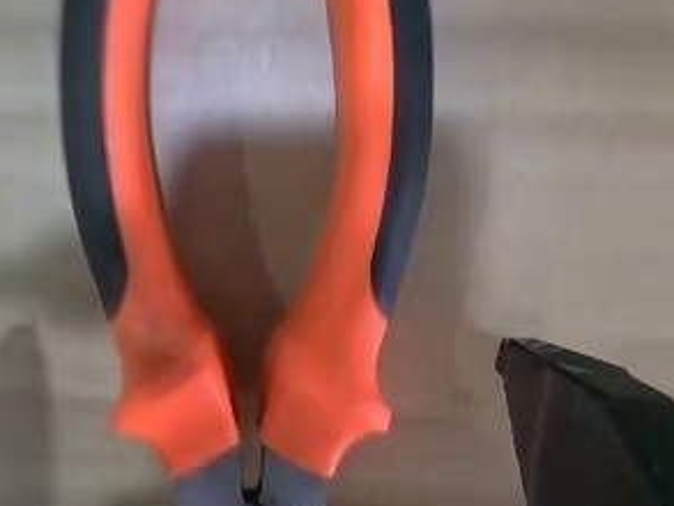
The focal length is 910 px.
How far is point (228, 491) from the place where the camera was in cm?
13.7

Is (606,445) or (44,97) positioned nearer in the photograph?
(606,445)

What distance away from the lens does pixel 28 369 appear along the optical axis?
14.7cm

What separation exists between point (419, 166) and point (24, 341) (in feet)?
0.228

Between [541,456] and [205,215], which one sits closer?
[541,456]

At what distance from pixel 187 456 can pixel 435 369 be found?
0.144 feet

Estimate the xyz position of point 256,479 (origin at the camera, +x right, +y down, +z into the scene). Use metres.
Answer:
(-0.013, 0.036, 0.144)

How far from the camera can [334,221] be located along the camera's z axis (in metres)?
0.138

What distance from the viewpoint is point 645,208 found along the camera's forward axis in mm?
156

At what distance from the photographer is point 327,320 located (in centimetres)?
13.5

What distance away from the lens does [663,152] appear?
0.511ft

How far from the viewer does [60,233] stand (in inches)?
5.78

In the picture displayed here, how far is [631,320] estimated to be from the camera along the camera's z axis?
6.14 inches

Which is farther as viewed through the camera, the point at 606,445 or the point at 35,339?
the point at 35,339

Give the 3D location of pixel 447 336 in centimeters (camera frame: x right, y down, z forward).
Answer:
(1.7, 1.4, 15.3)

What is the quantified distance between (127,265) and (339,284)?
31 millimetres

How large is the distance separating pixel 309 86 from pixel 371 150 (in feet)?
0.067

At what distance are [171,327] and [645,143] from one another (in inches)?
3.15

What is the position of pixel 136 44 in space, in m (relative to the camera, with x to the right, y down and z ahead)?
(-0.031, -0.032, 0.139)

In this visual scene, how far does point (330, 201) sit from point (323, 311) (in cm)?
2.4

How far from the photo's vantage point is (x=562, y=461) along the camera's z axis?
0.371ft
